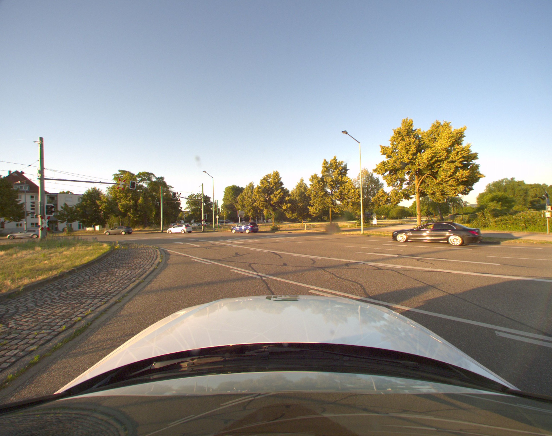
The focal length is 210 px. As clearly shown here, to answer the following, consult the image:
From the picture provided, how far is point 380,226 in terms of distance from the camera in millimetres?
31362

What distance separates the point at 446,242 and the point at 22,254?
21.8 metres

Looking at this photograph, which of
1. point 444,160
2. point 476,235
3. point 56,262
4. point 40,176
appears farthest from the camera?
point 40,176

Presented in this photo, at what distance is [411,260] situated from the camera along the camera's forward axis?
25.1 ft

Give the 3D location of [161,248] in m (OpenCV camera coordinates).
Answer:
(-7.24, 1.90, 12.70)

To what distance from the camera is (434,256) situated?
8.59 m

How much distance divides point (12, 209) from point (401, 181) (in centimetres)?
5743

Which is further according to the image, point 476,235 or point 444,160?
point 444,160

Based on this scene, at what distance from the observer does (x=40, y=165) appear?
17.0 m

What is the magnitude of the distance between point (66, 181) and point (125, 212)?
25.2 metres

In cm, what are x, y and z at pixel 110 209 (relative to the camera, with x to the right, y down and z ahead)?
(-3166, -131, 3871)

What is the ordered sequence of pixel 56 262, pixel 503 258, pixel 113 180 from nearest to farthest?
pixel 56 262 < pixel 503 258 < pixel 113 180

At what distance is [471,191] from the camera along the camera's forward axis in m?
18.1

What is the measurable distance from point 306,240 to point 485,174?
1500cm

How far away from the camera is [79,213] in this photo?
46231mm

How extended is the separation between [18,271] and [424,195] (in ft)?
85.0

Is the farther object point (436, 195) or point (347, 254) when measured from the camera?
point (436, 195)

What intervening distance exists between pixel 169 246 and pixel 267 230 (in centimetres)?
2049

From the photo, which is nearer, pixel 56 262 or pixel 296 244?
pixel 56 262

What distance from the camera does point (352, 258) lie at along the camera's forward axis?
8.18 metres

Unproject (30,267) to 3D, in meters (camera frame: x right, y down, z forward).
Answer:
(-7.54, 1.53, 6.25)

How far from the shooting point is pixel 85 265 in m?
6.76

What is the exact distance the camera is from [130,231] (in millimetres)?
34833
